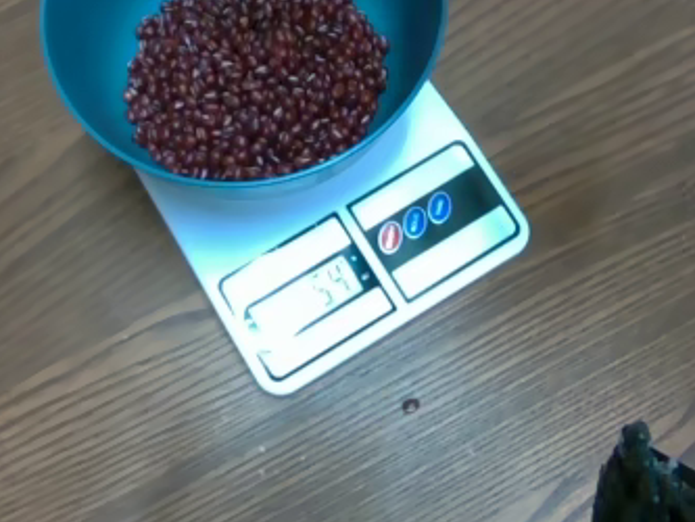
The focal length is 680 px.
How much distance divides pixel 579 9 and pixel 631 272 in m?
0.153

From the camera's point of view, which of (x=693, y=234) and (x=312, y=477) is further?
(x=693, y=234)

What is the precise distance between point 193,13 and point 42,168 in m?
0.119

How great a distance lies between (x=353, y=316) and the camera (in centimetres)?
32.5

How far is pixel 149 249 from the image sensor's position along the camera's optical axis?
0.346 m

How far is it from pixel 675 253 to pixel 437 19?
0.178 m

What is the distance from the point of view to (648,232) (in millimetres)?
358

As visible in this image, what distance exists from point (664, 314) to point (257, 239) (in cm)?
20.2

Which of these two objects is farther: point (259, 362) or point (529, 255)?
point (529, 255)

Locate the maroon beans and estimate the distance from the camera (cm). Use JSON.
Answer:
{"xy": [251, 65], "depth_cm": 31.0}

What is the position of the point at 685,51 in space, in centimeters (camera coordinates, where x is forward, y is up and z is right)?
(38.5, 11.6, 18.5)

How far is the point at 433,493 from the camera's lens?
0.322 metres

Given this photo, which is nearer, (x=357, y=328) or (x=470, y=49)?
(x=357, y=328)

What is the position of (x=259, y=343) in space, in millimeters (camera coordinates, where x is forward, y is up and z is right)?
(319, -39, -42)

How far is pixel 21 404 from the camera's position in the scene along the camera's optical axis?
12.76 inches

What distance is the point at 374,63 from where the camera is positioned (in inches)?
12.71

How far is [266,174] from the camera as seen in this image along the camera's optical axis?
30.0cm

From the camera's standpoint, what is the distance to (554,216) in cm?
35.8
